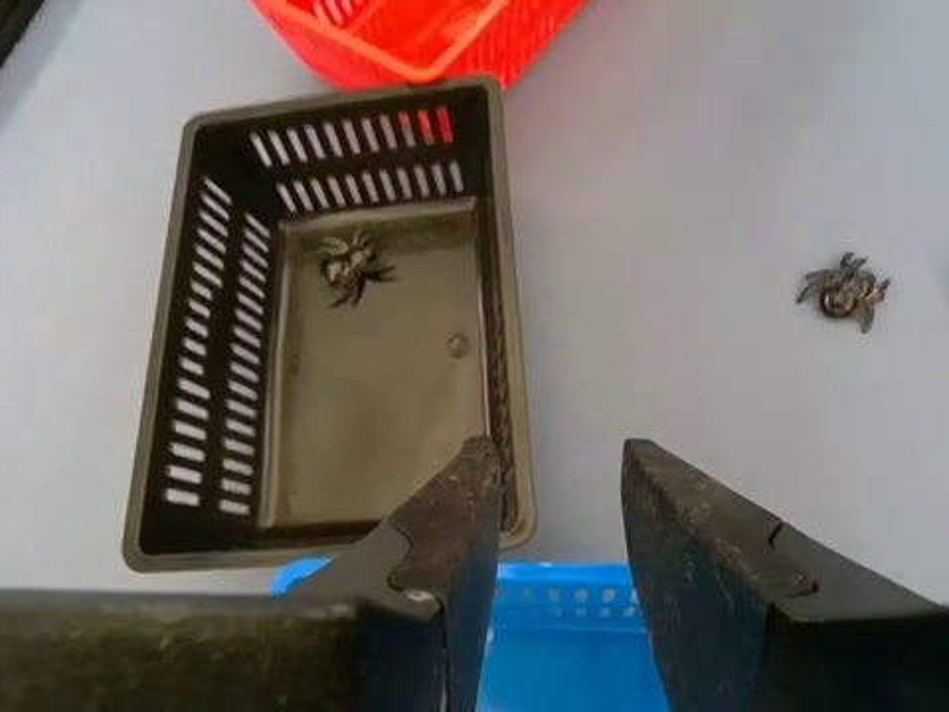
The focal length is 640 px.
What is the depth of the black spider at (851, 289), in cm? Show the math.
Real size ≈ 2.4 cm
Edge pixels: (814, 273), (879, 302)
Apparent size = sqrt((879 - 814)^2 + (302 - 273)^2) = 71 px
Depth = focal length * real size / apparent size = 640 * 2.4 / 71 = 21.6 cm
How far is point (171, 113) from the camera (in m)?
0.304
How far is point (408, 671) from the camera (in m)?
0.049
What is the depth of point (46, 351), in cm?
26.5
